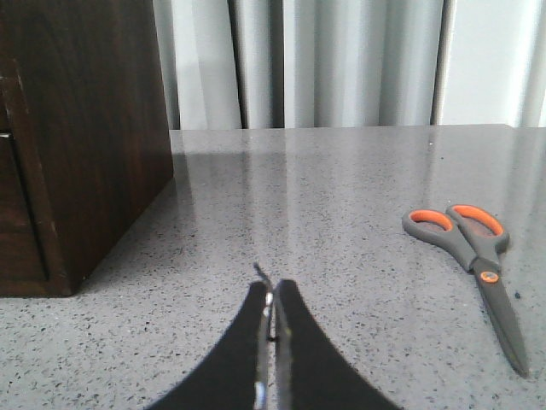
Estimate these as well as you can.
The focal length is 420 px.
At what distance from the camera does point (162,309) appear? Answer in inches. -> 10.6 in
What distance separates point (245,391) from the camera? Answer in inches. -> 2.6 in
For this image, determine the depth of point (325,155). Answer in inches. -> 22.7 in
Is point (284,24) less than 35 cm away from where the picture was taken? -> nope
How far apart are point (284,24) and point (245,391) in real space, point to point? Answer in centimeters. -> 68.2 cm
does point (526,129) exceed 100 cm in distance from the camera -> nope
